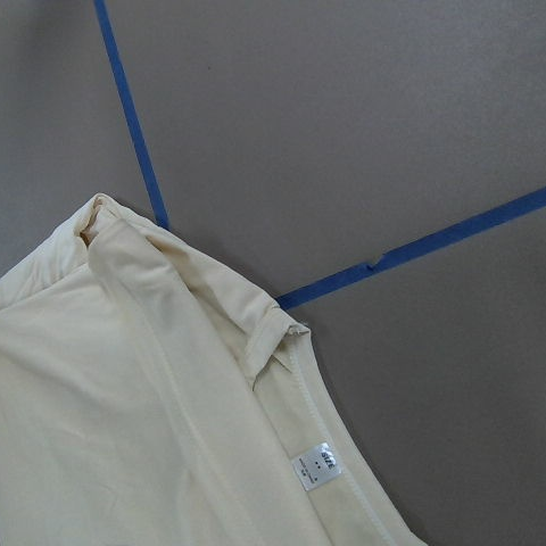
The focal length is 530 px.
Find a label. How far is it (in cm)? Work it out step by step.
Position in the image: (316, 466)
Edges: (298, 477), (335, 456)
Span in the image = √((335 − 298)² + (477 − 456)²) = 43 px
Actual span ≈ 2.6 cm
Distance = focal length × actual span / span in the image = 530 × 2.6 / 43 = 32.0 cm
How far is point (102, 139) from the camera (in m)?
0.429
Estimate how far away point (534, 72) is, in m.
0.301
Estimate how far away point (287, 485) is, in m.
0.317
